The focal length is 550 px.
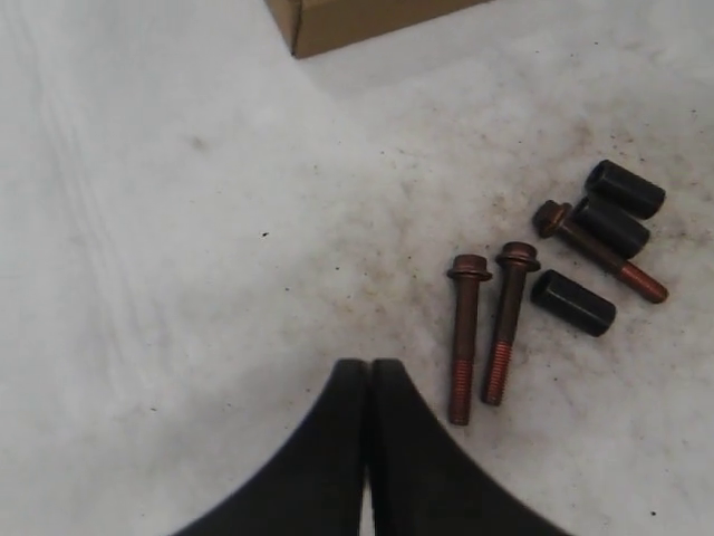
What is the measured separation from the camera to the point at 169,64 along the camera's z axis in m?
0.27

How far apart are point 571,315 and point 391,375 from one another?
6.71 inches

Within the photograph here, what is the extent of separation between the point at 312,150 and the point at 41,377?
149mm

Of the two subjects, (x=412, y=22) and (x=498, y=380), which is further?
(x=412, y=22)

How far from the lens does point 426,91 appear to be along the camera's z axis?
0.29 m

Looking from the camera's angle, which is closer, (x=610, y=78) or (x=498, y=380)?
(x=498, y=380)

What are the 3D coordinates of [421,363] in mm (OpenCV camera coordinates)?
(28, 53, 244)

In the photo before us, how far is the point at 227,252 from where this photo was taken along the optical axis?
0.24 metres

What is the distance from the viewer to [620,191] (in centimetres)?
27.4

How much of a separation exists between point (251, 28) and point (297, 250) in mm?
120

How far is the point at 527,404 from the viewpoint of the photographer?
0.809 ft

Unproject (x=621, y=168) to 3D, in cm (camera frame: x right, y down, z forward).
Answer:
(13.2, -3.8, 27.7)

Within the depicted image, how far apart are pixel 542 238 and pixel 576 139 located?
6.3 cm

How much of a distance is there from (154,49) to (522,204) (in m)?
0.20

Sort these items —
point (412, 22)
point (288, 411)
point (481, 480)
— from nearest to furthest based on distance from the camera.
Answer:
point (481, 480)
point (288, 411)
point (412, 22)

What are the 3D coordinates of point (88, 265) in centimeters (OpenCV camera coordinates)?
(-11.2, 0.9, 23.2)

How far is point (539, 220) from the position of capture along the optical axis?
26.4 cm

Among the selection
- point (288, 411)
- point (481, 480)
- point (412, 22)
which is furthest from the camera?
point (412, 22)

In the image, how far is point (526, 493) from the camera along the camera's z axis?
0.23 meters

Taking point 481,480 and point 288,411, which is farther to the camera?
point 288,411

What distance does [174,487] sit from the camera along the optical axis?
0.696ft

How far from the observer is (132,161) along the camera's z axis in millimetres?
249
